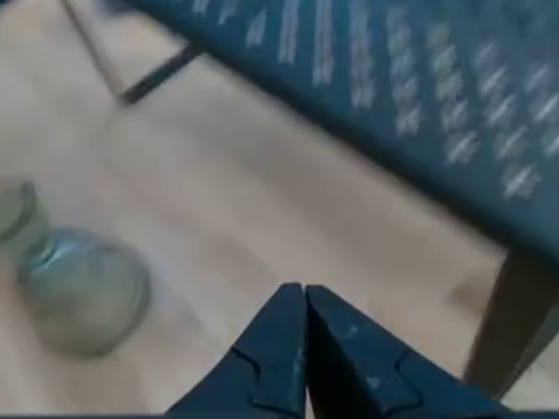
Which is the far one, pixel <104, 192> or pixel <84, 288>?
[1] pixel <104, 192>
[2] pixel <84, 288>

1

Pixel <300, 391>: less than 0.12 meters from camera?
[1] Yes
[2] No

1

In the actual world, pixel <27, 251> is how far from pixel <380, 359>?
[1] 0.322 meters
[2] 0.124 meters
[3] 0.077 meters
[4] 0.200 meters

4

